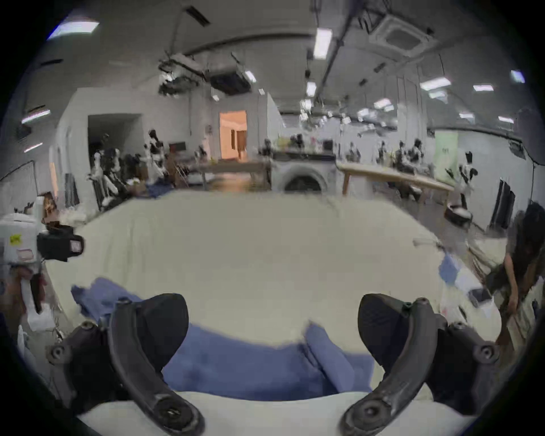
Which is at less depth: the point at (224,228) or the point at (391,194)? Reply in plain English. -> The point at (224,228) is closer to the camera.
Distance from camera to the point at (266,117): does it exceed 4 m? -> Yep
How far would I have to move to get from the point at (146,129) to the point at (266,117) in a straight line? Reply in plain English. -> It's about 4.37 m.
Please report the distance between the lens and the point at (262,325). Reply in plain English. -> I'd say 0.27 m.
